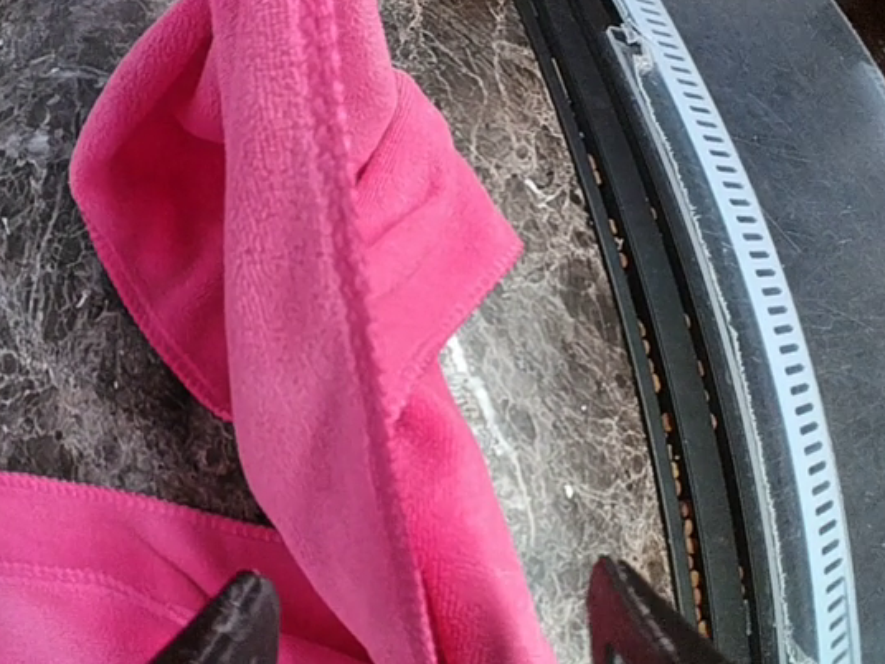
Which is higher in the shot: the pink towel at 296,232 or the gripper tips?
the pink towel at 296,232
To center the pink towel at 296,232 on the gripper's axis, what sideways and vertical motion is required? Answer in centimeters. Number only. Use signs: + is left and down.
(2.4, -5.8)
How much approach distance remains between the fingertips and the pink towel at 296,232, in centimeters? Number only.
2.8
